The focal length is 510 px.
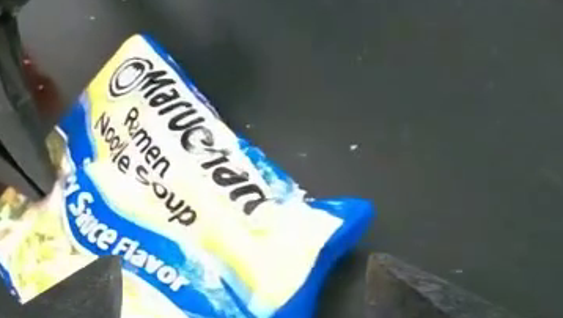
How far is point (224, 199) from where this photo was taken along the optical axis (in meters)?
0.150

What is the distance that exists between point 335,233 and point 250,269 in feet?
0.083

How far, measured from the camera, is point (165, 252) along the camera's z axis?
0.488 feet

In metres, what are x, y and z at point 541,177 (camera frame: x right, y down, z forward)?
(0.076, 0.006, 0.164)

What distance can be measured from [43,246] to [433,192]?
136 mm

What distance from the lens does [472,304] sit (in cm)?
8.5

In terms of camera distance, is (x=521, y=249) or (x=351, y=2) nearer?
(x=521, y=249)

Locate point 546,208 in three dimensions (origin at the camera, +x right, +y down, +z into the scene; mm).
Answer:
(76, 15, 161)

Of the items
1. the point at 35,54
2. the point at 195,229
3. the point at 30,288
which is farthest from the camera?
the point at 35,54

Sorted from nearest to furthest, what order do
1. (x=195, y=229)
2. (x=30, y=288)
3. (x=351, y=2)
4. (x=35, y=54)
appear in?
(x=195, y=229) < (x=30, y=288) < (x=351, y=2) < (x=35, y=54)

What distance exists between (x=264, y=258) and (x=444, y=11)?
11.1 cm

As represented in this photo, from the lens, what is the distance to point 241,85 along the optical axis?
0.204 meters

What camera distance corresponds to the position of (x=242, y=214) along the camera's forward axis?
147mm

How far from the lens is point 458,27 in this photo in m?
0.188

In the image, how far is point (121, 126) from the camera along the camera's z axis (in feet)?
0.576

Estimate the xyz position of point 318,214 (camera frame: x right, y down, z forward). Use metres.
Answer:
(0.010, 0.016, 0.146)

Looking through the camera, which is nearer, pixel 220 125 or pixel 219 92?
pixel 220 125

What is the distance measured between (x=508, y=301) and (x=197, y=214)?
93mm

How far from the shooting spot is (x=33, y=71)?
0.791ft

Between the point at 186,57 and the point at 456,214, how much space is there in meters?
0.122

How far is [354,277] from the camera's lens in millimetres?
167

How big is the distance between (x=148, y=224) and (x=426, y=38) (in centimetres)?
11.5

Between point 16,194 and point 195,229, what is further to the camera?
point 16,194
